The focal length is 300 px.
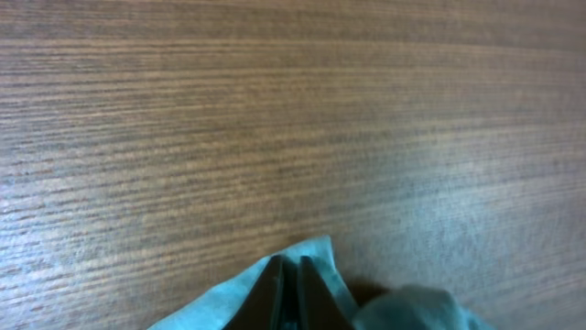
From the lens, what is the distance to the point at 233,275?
0.10 meters

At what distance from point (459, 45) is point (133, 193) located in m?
0.16

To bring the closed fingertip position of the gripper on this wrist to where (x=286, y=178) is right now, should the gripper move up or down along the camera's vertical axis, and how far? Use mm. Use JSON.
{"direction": "up", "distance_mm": 29}

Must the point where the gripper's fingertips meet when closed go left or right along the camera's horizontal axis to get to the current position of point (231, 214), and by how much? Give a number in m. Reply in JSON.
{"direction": "left", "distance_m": 0.020}

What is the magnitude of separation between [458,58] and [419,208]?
7.8 centimetres

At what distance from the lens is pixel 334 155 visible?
0.377 ft

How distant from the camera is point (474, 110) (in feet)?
0.45

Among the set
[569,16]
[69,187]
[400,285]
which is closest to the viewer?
[69,187]

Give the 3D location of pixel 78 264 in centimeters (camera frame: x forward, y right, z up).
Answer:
(8.6, -6.3, -2.9)

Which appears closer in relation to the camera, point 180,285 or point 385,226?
point 180,285

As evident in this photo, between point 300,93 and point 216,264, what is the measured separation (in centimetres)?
6.9

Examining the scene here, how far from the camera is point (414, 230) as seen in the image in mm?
118

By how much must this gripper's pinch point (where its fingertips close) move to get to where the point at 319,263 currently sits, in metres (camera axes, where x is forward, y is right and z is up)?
(0.009, 0.010, -0.001)

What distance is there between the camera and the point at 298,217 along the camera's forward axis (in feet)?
0.35

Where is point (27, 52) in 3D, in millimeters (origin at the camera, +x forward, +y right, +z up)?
(94, -84, 36)

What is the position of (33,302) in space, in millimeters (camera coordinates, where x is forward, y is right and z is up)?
(82, -72, -38)

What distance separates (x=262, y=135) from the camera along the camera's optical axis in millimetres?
109

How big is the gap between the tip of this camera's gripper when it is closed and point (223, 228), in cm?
2.6

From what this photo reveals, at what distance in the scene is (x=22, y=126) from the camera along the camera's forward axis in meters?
0.09

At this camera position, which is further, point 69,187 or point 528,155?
point 528,155

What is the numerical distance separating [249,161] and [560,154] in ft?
0.51

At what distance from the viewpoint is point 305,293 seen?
2.71 inches

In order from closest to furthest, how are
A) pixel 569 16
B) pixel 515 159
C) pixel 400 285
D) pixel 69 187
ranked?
pixel 69 187 → pixel 400 285 → pixel 515 159 → pixel 569 16

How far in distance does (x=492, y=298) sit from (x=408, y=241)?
4.4 centimetres

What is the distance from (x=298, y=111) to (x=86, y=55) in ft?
0.24

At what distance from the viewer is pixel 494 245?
126 mm
